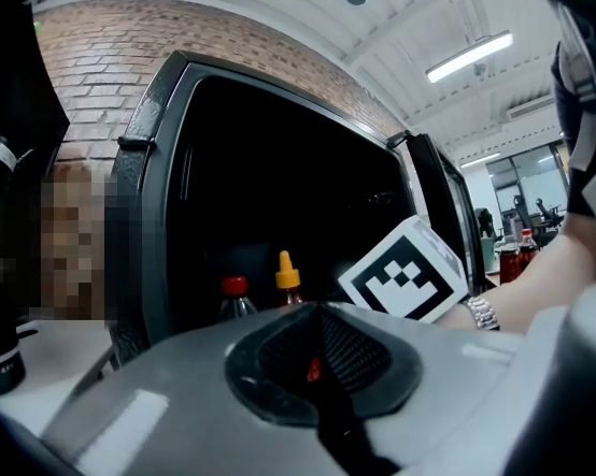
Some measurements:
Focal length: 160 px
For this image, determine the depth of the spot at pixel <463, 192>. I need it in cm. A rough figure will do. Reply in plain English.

Measured from the camera, the spot at pixel <463, 192> is 36cm away.

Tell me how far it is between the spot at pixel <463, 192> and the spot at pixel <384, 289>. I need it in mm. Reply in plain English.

The spot at pixel <384, 289> lies at a distance from the spot at pixel <463, 192> of about 563mm.

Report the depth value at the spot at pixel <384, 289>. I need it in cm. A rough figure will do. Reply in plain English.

The estimated depth of the spot at pixel <384, 289> from the camera is 11cm.

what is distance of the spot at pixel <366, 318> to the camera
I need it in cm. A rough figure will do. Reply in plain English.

The estimated depth of the spot at pixel <366, 318> from the camera is 8cm.

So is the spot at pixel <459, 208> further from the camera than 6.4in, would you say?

Yep.

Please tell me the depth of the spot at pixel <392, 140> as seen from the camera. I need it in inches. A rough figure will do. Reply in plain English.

The depth of the spot at pixel <392, 140> is 10in.

